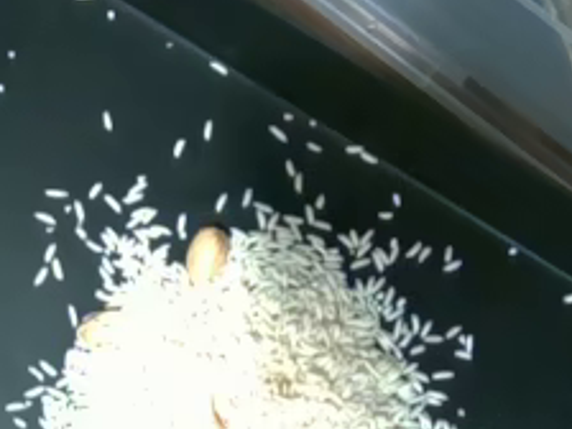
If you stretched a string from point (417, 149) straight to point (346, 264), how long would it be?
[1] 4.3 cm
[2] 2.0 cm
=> [1]
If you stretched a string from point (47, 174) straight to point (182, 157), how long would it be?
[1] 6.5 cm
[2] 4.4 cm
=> [2]
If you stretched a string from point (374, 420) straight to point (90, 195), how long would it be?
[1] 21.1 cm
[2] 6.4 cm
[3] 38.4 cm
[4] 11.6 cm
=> [4]
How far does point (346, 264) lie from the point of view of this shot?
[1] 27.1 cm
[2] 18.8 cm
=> [1]
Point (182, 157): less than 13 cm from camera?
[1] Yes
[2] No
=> [2]
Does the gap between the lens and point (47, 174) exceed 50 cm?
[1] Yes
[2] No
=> [2]
